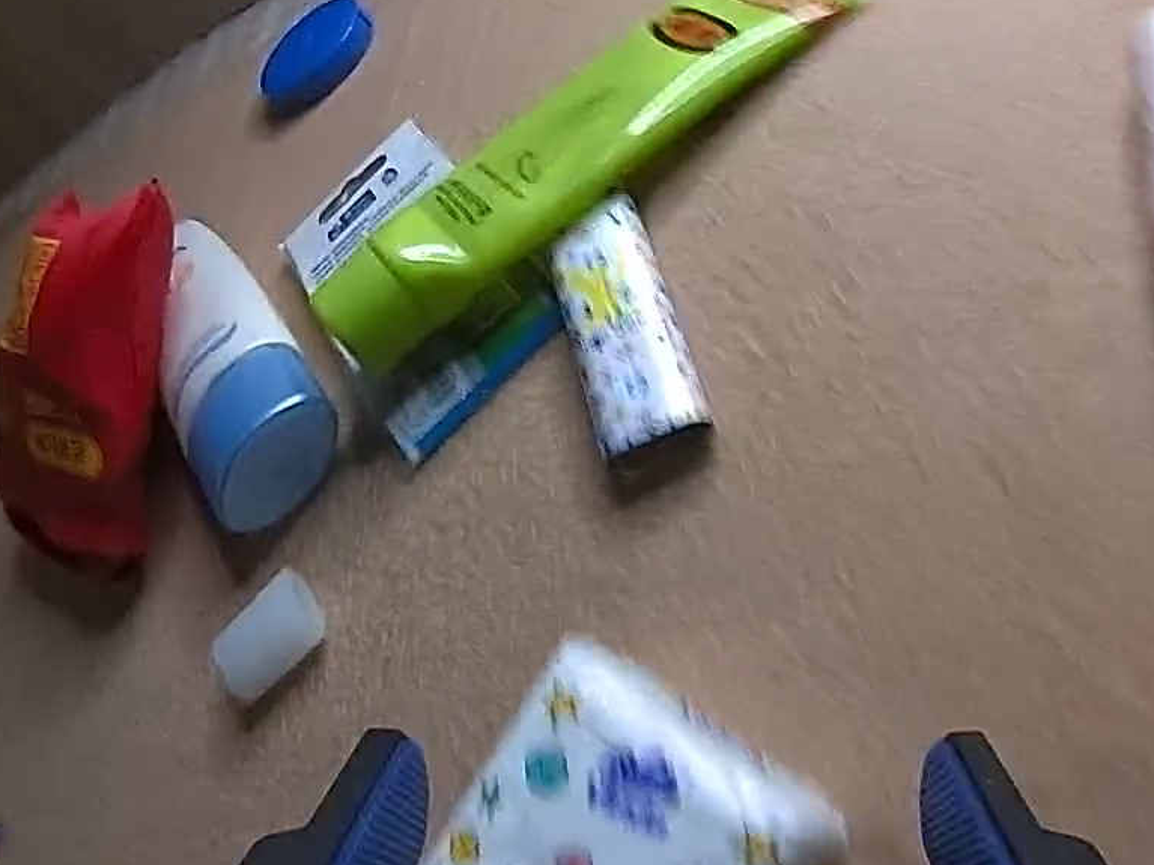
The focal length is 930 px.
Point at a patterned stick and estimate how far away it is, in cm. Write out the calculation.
Pixel: (628, 327)
Opposite edges: (575, 349), (676, 314)
Size in the image = sqrt((676 - 575)**2 + (349 - 314)**2) = 107 px
Physical size ~ 2.2 cm
Depth = focal length * physical size / size in the image = 930 * 2.2 / 107 = 19.1 cm
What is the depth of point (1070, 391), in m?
0.16
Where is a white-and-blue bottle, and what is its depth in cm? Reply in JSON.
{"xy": [236, 396], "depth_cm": 21.8}
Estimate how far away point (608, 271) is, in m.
0.20
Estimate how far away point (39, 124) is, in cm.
44.3
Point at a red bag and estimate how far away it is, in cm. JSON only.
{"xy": [78, 363], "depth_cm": 21.9}
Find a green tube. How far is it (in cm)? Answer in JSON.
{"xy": [575, 155], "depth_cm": 20.7}
